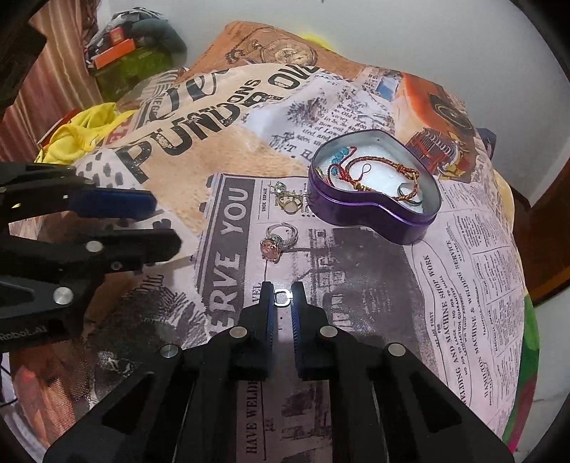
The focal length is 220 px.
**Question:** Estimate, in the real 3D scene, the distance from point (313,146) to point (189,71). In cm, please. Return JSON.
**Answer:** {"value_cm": 48.0}

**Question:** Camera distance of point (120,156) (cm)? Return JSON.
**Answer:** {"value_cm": 13.4}

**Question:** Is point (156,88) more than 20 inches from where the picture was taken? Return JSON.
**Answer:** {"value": true}

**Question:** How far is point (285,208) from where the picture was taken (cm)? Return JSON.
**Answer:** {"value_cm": 16.2}

